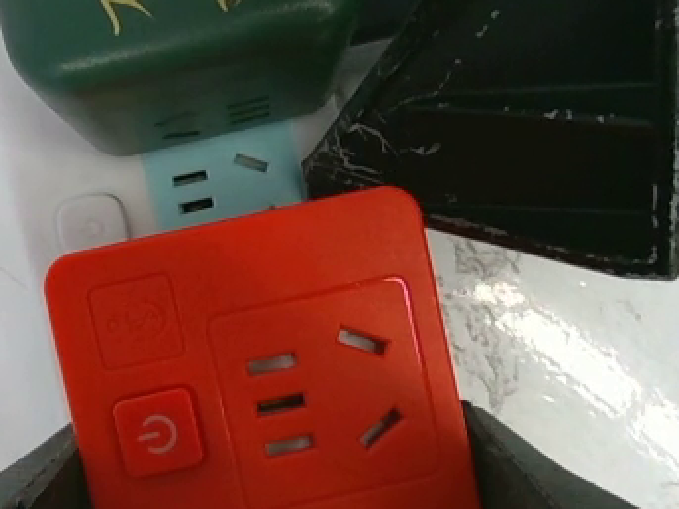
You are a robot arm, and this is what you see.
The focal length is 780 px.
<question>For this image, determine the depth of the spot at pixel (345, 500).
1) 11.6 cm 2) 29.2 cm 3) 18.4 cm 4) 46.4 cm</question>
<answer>1) 11.6 cm</answer>
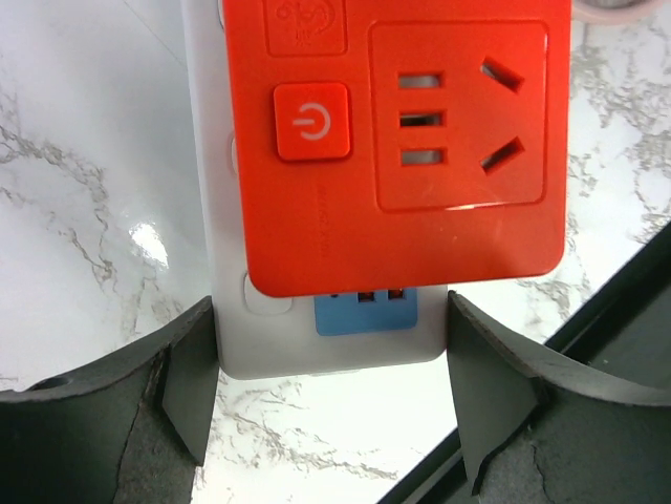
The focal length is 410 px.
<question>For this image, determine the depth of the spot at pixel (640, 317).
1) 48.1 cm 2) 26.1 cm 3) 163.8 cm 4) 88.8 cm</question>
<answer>2) 26.1 cm</answer>
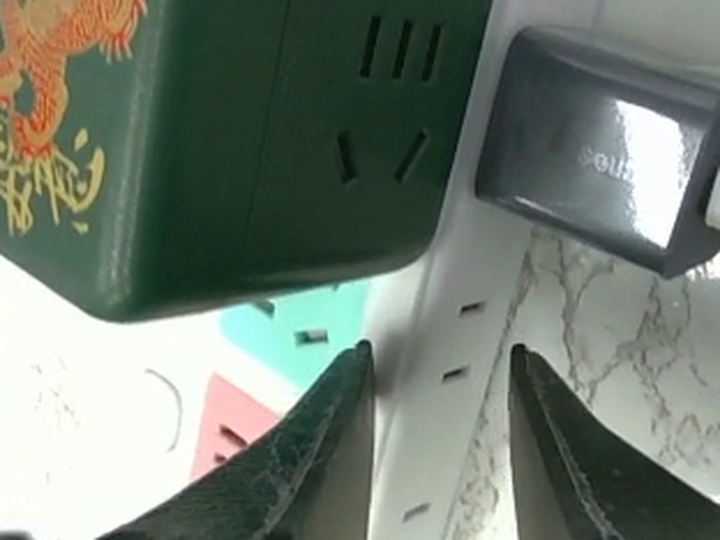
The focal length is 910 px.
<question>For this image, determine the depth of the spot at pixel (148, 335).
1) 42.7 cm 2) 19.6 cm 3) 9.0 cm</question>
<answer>2) 19.6 cm</answer>
